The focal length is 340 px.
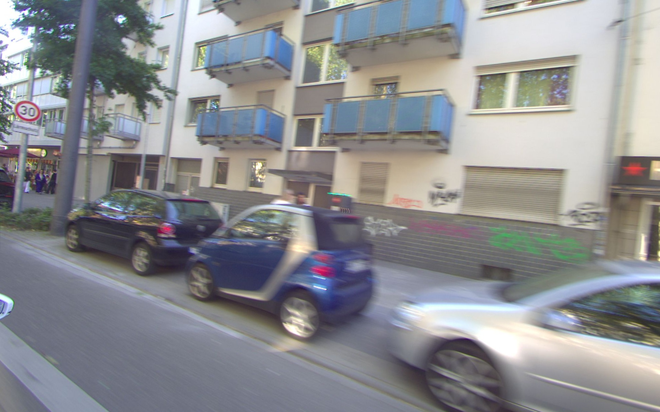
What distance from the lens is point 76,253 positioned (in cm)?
714

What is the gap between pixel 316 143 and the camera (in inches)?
508

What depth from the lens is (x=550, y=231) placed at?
8547 millimetres

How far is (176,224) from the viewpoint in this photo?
5.95 m

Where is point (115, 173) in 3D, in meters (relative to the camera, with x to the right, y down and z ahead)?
(-13.21, -2.44, 20.77)

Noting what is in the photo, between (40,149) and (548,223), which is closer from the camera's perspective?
(548,223)

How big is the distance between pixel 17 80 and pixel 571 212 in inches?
1627

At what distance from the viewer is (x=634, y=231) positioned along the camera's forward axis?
7.70 m

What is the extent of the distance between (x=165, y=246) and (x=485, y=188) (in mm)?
8175

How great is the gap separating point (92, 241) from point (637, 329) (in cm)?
856

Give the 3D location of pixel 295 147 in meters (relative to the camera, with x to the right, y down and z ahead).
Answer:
(-1.45, -2.60, 13.46)

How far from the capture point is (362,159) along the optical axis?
37.8 feet

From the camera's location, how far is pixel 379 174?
11.3m

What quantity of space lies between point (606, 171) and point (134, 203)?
10419 mm

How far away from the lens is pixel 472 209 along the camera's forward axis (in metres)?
9.67

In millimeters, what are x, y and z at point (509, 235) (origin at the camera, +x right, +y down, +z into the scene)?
(4766, 524, 9053)

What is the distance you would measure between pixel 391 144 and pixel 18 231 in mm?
10285

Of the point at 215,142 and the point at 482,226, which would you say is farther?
the point at 215,142

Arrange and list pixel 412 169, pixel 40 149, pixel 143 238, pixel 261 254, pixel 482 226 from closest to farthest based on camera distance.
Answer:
pixel 261 254
pixel 143 238
pixel 482 226
pixel 412 169
pixel 40 149

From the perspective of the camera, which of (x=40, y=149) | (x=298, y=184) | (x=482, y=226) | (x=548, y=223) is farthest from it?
(x=40, y=149)

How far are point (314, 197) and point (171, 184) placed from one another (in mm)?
9082

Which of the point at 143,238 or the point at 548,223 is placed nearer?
the point at 143,238

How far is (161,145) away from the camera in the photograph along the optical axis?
1751 cm
